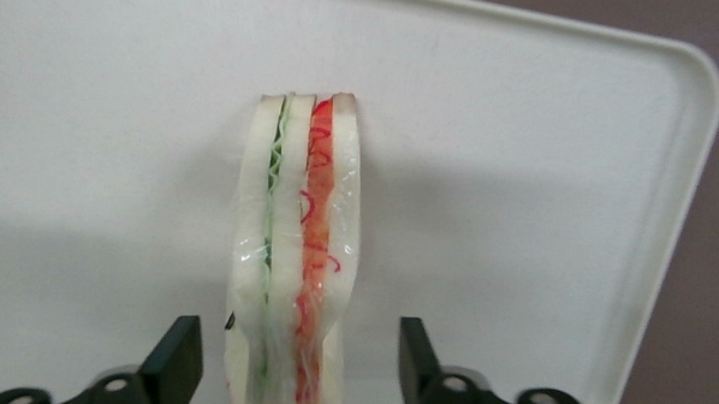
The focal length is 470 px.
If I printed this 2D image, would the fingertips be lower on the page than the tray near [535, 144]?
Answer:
Yes.
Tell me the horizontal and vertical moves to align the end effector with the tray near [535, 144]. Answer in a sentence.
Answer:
Slide 11.3 cm to the right and 5.9 cm up.
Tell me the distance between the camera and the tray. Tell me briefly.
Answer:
About 23.6 cm.
